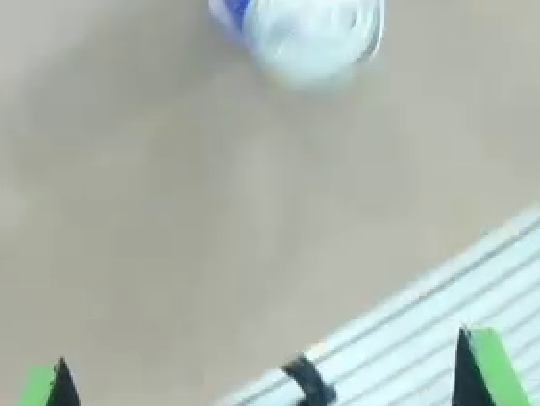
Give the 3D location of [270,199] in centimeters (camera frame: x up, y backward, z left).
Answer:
(0.2, -40.6, 0.0)

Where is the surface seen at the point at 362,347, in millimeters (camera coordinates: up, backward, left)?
(-131, -623, -84)

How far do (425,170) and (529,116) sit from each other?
0.08m

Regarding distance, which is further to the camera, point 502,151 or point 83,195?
point 502,151

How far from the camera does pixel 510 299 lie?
2.094 ft

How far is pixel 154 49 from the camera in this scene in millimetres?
361

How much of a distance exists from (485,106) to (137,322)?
0.25m

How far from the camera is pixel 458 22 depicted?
390mm

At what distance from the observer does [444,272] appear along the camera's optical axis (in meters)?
0.61

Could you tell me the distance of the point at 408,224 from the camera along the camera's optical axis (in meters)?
0.43

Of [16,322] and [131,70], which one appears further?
[16,322]

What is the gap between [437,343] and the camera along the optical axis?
2.091 ft

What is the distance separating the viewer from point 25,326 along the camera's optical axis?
0.40 m

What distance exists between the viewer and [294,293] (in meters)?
0.43

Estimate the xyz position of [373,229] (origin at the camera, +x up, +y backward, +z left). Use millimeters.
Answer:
(-17, -427, -64)

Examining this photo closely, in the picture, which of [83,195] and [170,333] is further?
[170,333]

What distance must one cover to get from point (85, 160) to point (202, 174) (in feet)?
0.22

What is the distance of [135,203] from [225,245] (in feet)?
0.20

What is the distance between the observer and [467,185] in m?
0.43

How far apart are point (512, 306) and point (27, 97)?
0.49 m

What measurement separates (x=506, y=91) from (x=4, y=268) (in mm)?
321
